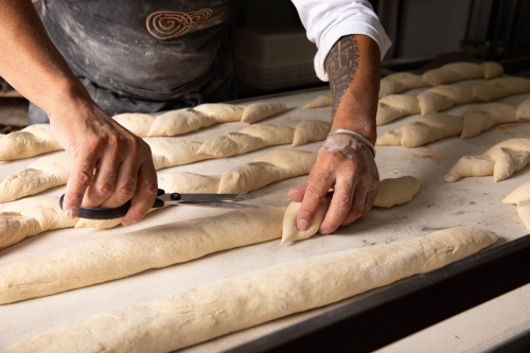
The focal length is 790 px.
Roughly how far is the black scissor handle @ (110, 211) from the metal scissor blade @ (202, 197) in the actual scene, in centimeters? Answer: Around 12.1 cm
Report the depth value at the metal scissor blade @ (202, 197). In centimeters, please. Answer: Around 86.5 cm
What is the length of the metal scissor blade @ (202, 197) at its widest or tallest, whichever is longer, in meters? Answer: Around 0.103 m
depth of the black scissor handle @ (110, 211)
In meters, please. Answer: Around 0.780 m
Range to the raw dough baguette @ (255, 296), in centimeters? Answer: Around 76.3 cm
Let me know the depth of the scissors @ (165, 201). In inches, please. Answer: Around 33.8 in
